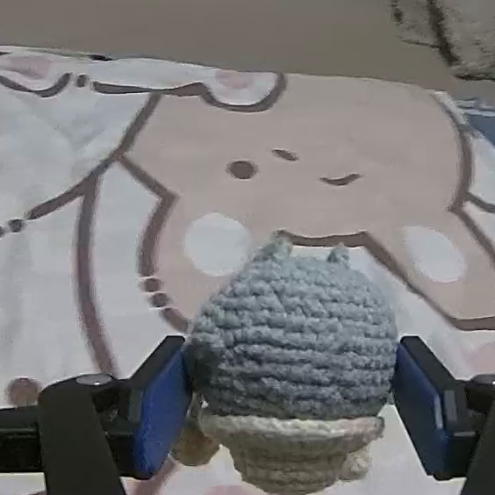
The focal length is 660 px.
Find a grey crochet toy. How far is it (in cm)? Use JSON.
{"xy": [292, 353], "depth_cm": 13.0}
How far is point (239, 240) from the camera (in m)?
0.463
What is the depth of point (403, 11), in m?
0.936
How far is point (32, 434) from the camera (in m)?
0.091
